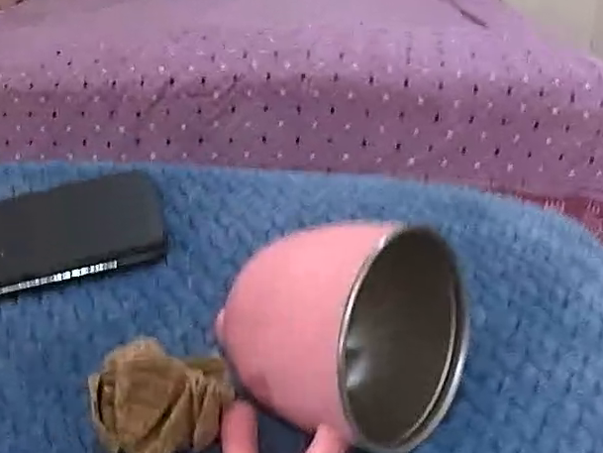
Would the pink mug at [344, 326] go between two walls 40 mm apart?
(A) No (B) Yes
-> (A) No
